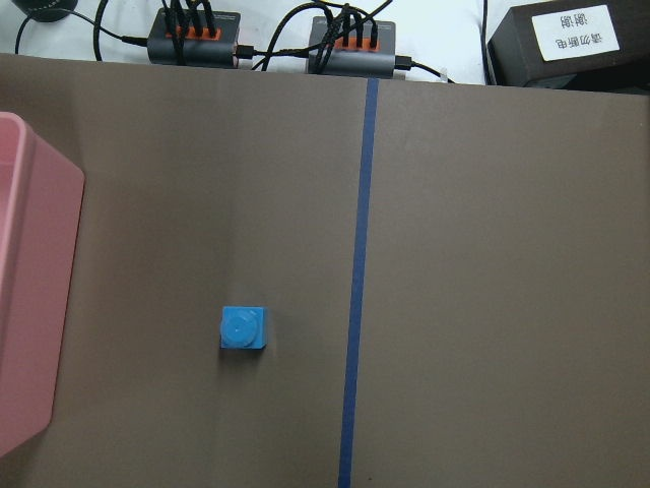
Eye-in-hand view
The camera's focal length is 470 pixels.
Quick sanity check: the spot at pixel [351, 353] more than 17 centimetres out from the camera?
Yes
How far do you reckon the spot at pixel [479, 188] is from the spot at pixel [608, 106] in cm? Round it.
14 centimetres
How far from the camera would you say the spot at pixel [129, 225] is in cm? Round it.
41 centimetres
